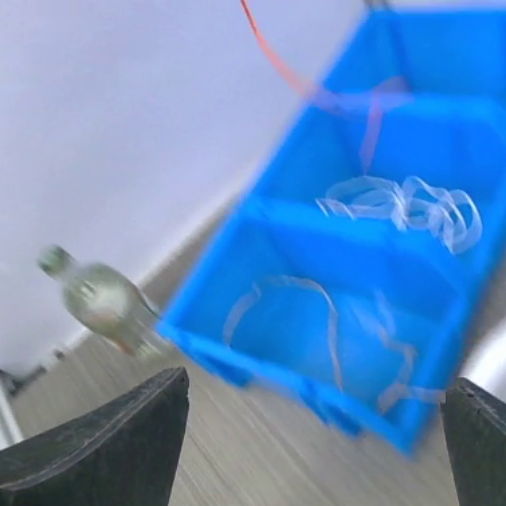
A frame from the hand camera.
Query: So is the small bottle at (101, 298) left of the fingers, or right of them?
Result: left
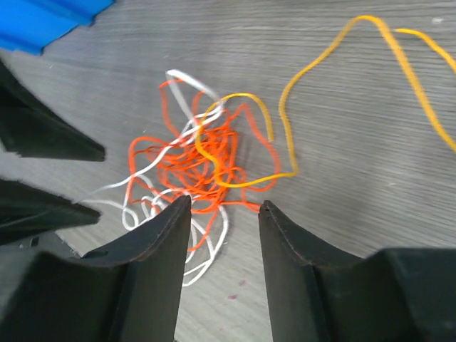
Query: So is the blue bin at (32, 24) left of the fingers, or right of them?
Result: left
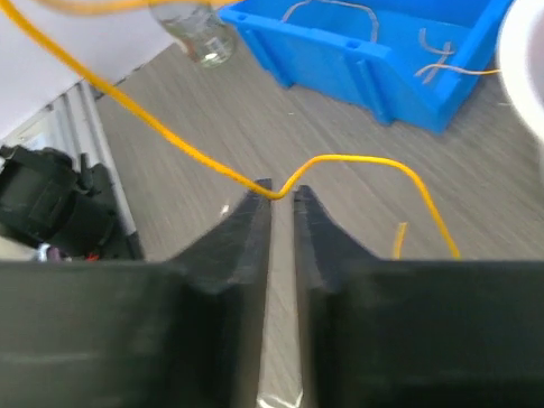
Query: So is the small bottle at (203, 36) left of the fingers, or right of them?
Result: left
